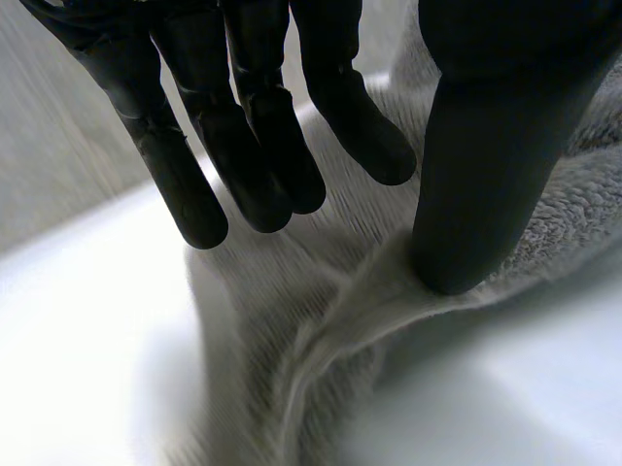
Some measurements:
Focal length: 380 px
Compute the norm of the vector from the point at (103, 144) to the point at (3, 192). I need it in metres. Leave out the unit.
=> 0.160
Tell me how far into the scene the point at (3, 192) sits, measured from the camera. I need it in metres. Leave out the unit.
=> 0.561
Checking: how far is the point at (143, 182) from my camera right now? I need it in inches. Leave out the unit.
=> 27.1
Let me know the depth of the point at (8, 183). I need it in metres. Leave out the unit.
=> 0.563
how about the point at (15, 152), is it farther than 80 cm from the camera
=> No.
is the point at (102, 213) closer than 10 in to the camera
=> No.
